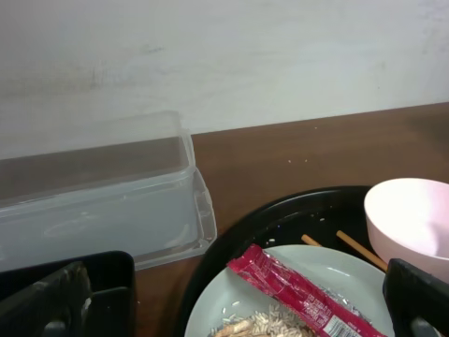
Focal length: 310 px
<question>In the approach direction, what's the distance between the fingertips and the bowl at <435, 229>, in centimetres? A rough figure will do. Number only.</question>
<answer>20</answer>
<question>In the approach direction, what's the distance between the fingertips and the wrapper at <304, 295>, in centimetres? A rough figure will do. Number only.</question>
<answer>11</answer>
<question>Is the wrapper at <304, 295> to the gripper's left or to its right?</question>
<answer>right</answer>
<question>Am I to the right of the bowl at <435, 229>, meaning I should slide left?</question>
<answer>no</answer>
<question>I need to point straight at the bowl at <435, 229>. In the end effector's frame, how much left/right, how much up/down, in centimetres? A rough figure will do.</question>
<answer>right 22 / down 14</answer>
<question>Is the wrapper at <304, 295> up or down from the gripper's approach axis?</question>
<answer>down</answer>
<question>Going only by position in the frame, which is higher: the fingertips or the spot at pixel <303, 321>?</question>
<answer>the fingertips</answer>
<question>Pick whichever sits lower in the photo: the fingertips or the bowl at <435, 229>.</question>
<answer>the fingertips</answer>
